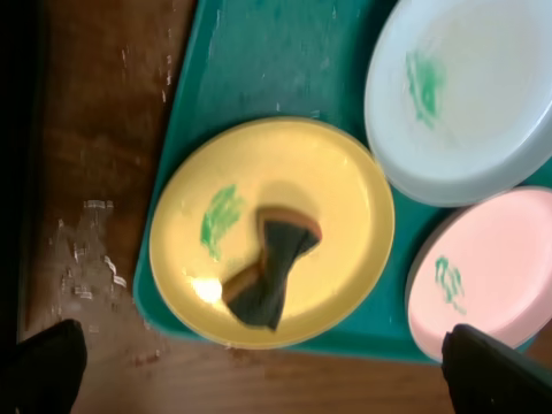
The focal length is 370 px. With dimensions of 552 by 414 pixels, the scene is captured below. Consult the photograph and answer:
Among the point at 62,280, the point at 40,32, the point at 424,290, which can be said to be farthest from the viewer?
the point at 424,290

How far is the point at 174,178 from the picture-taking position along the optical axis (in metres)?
0.25

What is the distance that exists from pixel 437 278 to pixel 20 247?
34.6 centimetres

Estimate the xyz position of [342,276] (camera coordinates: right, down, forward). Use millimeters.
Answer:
(57, 60, 325)

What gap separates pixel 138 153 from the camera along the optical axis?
0.832ft

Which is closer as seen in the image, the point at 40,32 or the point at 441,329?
the point at 40,32

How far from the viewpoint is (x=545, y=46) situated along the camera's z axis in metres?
0.28

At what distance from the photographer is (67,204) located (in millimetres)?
254

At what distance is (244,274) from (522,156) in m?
0.25

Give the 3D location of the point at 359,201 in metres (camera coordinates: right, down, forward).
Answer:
(0.066, -0.004, 0.300)

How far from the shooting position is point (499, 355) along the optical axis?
0.248 feet

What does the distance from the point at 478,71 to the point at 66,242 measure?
1.081 feet

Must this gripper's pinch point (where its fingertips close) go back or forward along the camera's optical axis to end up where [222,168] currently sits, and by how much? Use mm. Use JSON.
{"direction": "forward", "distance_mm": 168}

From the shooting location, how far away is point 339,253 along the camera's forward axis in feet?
1.04

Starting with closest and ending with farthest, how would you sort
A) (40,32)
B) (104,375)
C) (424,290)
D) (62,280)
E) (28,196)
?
(40,32) < (28,196) < (62,280) < (104,375) < (424,290)

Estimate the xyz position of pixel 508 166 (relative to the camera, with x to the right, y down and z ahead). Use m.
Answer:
(0.193, -0.034, 0.312)

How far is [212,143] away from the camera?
0.24m

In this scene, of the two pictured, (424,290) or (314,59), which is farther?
(424,290)

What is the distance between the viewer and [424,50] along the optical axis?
265 millimetres

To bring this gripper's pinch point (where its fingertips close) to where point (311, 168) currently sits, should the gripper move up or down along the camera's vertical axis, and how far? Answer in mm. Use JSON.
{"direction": "up", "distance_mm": 63}

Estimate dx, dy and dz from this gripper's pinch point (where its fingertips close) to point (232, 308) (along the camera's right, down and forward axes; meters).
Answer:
(-0.029, 0.043, 0.185)

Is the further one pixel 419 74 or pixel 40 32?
pixel 419 74

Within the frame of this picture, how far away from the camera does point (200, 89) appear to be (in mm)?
245

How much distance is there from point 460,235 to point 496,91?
12.4 centimetres

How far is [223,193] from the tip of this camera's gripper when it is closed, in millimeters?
186

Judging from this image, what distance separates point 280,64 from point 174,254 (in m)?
0.16

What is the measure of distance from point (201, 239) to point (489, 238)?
0.26 meters
